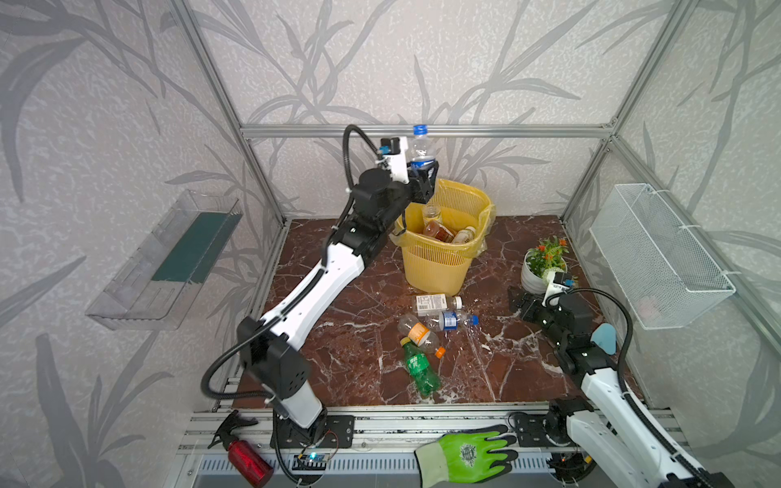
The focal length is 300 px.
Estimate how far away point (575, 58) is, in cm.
82.2
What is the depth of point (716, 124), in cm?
66.6
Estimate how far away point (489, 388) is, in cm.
82.0
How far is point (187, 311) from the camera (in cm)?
60.7
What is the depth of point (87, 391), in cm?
52.9
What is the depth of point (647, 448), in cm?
44.5
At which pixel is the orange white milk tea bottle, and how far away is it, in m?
(464, 236), 0.931 m
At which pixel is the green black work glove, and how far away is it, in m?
(464, 457), 0.705 m
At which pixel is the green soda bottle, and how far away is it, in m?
(428, 384), 0.773 m
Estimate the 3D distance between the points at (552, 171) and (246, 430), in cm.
126.4
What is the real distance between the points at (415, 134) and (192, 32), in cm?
62.6
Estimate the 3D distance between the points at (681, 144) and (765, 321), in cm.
44.5
